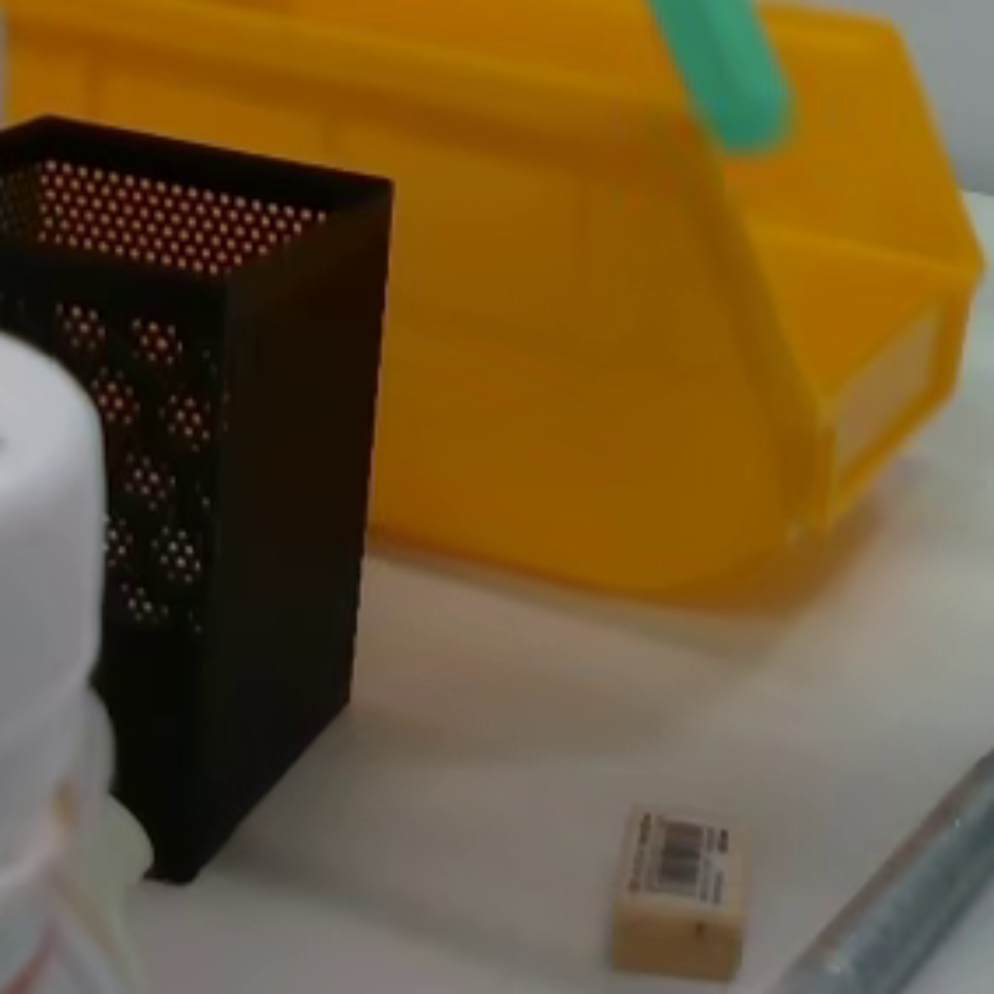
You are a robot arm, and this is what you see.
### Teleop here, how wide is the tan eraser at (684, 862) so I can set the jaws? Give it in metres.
0.022 m

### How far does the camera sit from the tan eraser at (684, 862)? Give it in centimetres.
37.0 cm

